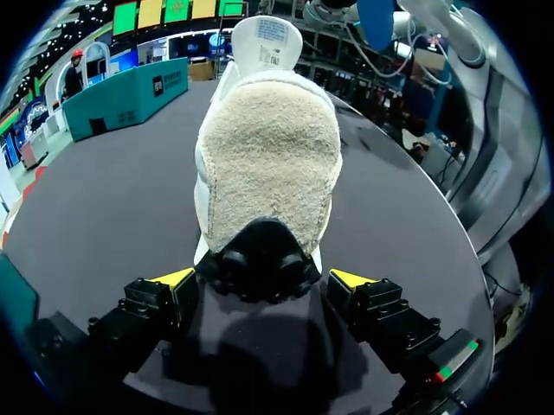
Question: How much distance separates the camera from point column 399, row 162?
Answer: 29.0 centimetres

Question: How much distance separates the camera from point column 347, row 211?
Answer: 18.0 centimetres

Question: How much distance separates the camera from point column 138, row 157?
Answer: 21.9 centimetres

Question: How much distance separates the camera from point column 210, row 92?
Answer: 51.1 centimetres

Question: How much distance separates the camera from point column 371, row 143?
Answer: 32.3 centimetres

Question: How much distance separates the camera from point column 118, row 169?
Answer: 19.9 centimetres

